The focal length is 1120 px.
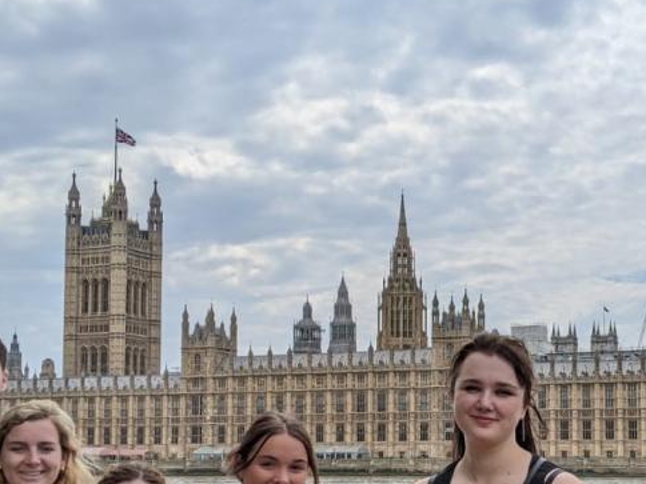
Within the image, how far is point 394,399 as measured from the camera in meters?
65.1

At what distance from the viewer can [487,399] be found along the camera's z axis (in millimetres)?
2165

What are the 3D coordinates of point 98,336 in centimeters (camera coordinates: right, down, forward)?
(-1585, 692, 8195)

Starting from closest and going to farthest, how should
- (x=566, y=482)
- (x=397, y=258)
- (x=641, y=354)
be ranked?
(x=566, y=482) → (x=641, y=354) → (x=397, y=258)

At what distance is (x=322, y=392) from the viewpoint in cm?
6720

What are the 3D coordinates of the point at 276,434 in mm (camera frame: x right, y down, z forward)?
(-98, 411, 2384)

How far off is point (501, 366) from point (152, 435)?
70.9 metres

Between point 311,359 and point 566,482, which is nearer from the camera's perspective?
point 566,482

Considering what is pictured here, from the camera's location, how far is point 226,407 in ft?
229

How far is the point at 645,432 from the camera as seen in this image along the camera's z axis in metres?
57.4

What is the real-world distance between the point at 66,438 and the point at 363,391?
64060 millimetres

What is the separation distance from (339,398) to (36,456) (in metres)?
64.8

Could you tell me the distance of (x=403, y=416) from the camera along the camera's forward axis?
64756 millimetres

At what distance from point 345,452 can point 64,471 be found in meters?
61.8

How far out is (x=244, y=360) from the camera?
71.5 metres

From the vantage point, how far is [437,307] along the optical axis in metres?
67.3

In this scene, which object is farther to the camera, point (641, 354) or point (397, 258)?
point (397, 258)

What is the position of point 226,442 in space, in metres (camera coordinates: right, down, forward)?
(-5.99, 12.53, 69.99)

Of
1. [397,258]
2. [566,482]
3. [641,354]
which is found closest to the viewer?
[566,482]

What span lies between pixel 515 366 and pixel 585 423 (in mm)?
59848

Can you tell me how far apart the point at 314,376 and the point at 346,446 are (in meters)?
4.97

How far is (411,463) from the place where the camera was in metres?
59.8
